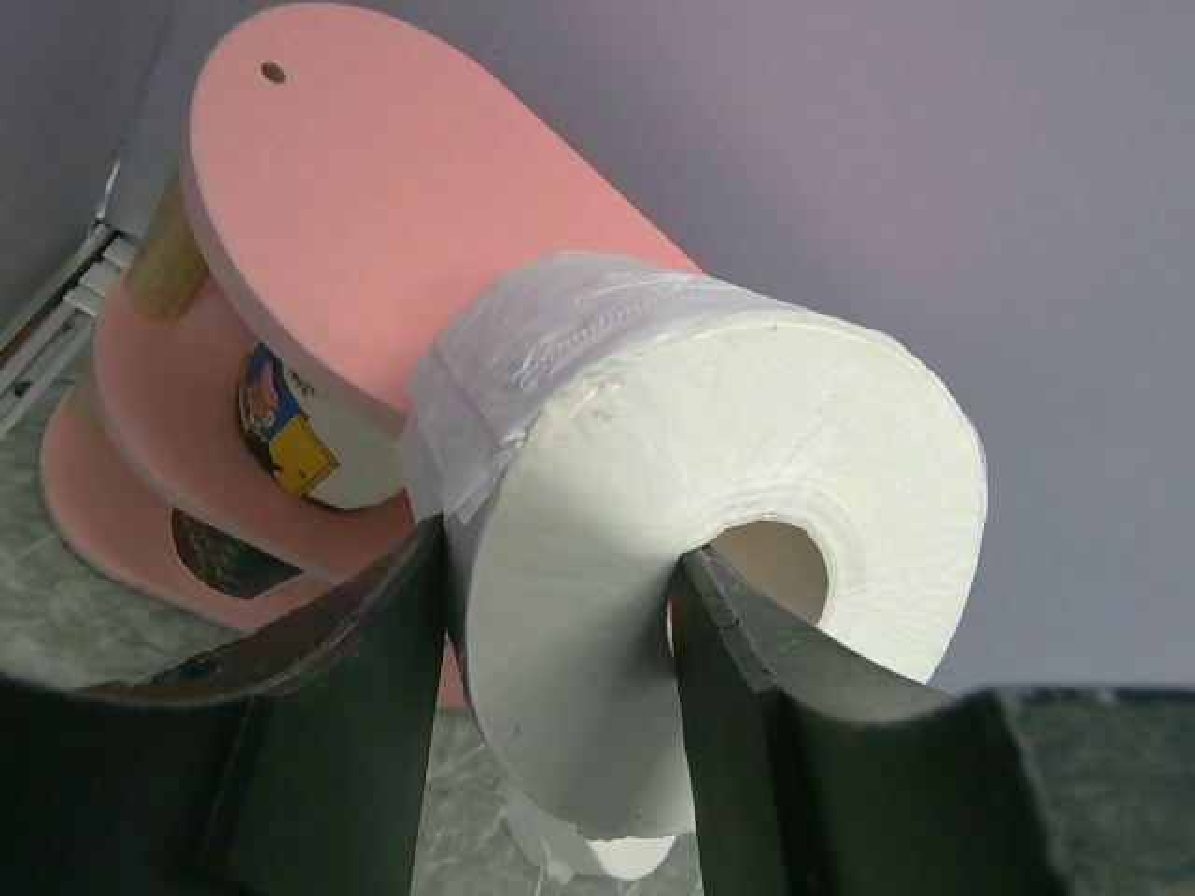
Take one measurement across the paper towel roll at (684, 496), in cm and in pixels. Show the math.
Actual span ≈ 9.4 cm
Edge pixels: (456, 640), (908, 355)
Apparent span = √((908 - 456)² + (640 - 355)²) = 534 px
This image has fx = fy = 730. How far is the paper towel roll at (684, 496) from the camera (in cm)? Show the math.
Distance from the camera = focal length × actual span / apparent span = 730 × 9.4 / 534 = 12.9 cm
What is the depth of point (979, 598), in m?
0.74
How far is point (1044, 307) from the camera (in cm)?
45.8
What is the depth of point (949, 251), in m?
0.44
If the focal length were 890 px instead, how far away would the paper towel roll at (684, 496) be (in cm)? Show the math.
Distance from the camera = focal length × actual span / apparent span = 890 × 9.4 / 534 = 15.7 cm
